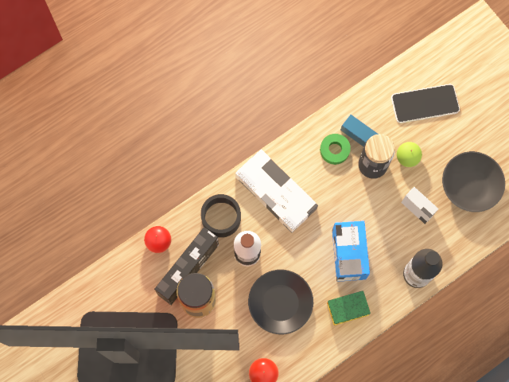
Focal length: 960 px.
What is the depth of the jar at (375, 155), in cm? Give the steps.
True span ≈ 7.0 cm
Opposite edges: (363, 149), (390, 163)
Span in the image = √((390 - 363)² + (163 - 149)²) = 30 px
Distance from the camera = focal length × true span / span in the image = 960 × 7.0 / 30 = 224.0 cm
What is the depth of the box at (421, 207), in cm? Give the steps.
True span ≈ 7.6 cm
Opposite edges: (407, 194), (432, 217)
Span in the image = √((432 - 407)² + (217 - 194)²) = 34 px
Distance from the camera = focal length × true span / span in the image = 960 × 7.6 / 34 = 214.6 cm
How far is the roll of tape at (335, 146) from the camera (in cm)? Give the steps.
True span ≈ 7.4 cm
Opposite edges: (335, 134), (335, 164)
Span in the image = 164 - 134 = 30 px
Distance from the camera = focal length × true span / span in the image = 960 × 7.4 / 30 = 236.8 cm
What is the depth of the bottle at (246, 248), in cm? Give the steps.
True span ≈ 5.8 cm
Opposite edges: (234, 248), (260, 248)
Span in the image = 260 - 234 = 26 px
Distance from the camera = focal length × true span / span in the image = 960 × 5.8 / 26 = 214.2 cm
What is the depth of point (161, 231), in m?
2.197
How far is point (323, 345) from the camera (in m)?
2.187
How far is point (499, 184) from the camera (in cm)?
226.3
